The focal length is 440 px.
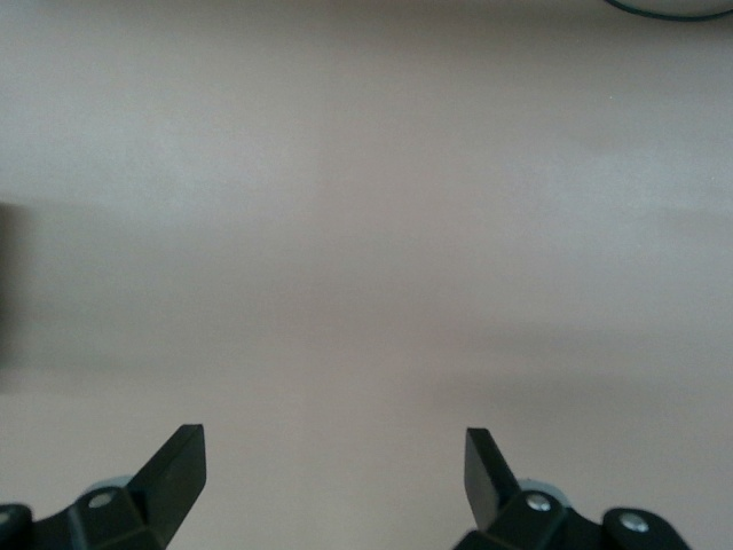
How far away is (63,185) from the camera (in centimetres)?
55.8

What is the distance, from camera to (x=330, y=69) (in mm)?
547

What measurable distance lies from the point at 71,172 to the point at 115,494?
57.9 centimetres

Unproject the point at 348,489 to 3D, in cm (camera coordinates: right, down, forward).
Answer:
(-2.8, 28.5, 59.1)

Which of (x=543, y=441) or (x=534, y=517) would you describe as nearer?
(x=534, y=517)

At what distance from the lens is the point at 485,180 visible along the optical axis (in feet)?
1.840

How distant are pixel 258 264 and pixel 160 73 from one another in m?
0.264

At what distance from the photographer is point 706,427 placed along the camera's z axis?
1.932ft

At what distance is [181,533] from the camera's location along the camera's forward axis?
1.957 feet

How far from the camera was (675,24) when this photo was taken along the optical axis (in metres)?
0.545

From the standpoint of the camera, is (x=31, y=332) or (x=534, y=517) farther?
(x=31, y=332)

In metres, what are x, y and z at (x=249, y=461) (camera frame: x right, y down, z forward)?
(-0.161, 0.246, 0.589)

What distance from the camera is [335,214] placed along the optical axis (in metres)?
0.564

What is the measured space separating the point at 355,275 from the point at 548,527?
1.578ft

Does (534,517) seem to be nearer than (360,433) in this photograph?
Yes

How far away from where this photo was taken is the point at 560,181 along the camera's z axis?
0.562 metres

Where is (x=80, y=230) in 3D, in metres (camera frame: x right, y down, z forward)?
(-0.370, -0.059, 0.563)

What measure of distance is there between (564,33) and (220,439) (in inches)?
26.81

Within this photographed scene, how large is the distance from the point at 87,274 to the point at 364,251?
360 mm

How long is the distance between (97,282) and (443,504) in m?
0.542

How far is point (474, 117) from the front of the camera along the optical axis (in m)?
0.554
